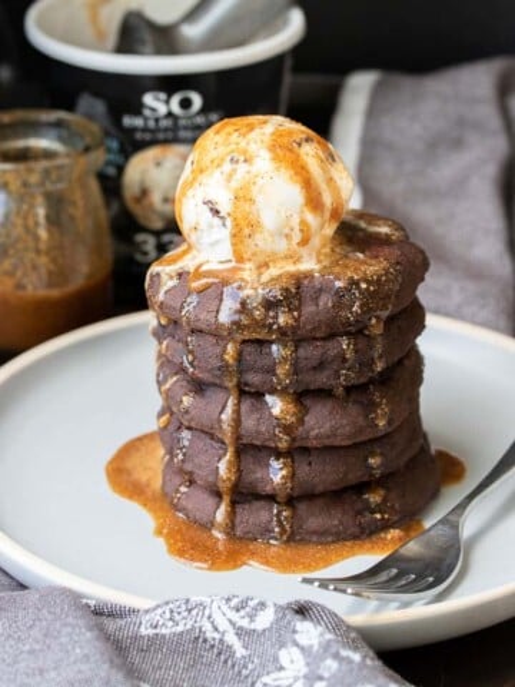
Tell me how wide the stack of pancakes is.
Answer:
That'd be about 8.7 centimeters.
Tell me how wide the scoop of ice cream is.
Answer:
That'd be about 5.2 centimeters.
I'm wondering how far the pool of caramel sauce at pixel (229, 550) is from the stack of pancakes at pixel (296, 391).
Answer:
Estimated: 5.4 centimeters.
